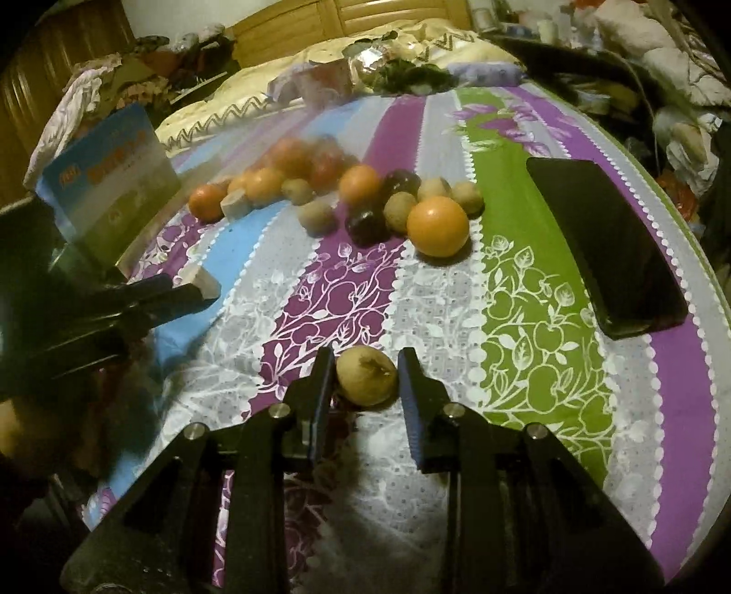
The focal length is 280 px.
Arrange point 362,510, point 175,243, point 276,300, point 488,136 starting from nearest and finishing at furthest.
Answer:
point 362,510 → point 276,300 → point 488,136 → point 175,243

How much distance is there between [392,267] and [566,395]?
0.116 meters

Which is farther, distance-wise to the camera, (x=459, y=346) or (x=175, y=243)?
(x=175, y=243)

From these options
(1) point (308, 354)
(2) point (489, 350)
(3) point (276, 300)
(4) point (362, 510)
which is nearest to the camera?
(4) point (362, 510)

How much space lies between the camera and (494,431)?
70 millimetres

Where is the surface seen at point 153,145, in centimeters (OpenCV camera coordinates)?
(-27.9, -19.6, 26.2)

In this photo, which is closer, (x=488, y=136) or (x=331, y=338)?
(x=331, y=338)

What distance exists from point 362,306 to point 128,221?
320 millimetres

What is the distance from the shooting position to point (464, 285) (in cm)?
13.9

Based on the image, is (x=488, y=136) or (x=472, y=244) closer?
(x=472, y=244)

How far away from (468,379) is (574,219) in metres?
0.123

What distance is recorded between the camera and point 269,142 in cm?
41.0

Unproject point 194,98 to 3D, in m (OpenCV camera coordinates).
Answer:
(-0.951, -1.100, 1.116)

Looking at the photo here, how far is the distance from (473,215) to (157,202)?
37.4cm

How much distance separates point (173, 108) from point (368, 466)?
5.890 feet

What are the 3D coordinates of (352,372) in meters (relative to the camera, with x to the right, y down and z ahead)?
(-0.003, 0.031, 0.105)

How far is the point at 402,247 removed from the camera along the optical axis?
0.172 m

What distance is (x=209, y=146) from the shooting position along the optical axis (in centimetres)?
56.6

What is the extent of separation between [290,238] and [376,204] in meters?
0.071

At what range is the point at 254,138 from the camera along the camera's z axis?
46.5 cm

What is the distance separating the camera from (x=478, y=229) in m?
0.159

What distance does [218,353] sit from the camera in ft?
0.501

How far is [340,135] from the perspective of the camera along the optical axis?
0.335 m
